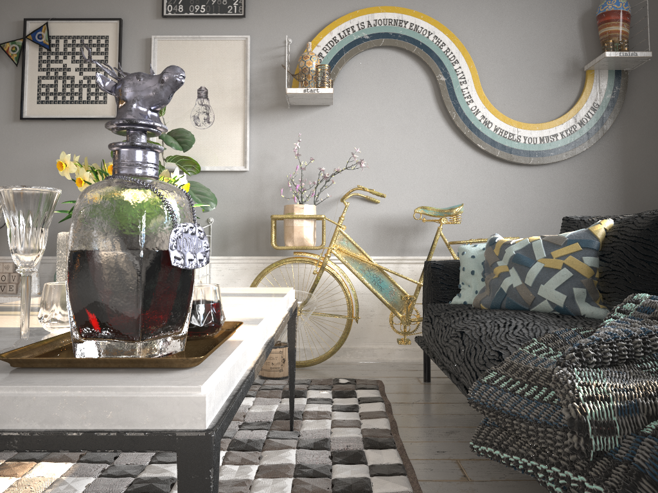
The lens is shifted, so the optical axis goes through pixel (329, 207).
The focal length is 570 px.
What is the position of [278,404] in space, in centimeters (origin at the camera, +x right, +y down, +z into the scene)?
(-20, 79, 230)

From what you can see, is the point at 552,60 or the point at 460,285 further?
the point at 552,60

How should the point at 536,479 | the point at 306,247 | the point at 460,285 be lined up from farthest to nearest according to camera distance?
the point at 306,247 → the point at 460,285 → the point at 536,479

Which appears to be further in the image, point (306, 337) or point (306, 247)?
point (306, 337)

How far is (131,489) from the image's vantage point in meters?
1.48

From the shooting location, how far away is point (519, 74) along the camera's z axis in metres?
3.36

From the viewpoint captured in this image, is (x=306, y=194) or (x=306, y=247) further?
(x=306, y=194)

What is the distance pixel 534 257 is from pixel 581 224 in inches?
15.3

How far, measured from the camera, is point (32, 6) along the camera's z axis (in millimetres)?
3394

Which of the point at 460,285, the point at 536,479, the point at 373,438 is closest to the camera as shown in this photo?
the point at 536,479

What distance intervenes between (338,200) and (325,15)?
111cm

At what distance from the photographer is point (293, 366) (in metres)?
1.98

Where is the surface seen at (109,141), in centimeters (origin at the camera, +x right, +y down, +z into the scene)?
(-129, -39, 334)

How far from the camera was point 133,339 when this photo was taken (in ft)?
2.24

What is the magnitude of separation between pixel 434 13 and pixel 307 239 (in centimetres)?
156

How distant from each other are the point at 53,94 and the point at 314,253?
5.94 feet

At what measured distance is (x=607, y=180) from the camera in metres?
3.31

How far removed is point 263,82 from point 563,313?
2138 millimetres

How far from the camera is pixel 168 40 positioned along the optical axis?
3.36 m

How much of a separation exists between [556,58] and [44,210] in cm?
323

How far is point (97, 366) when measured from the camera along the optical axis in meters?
0.66

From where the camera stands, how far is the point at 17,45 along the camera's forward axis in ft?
10.9

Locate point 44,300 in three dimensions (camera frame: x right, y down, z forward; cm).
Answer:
(-47, 15, 94)
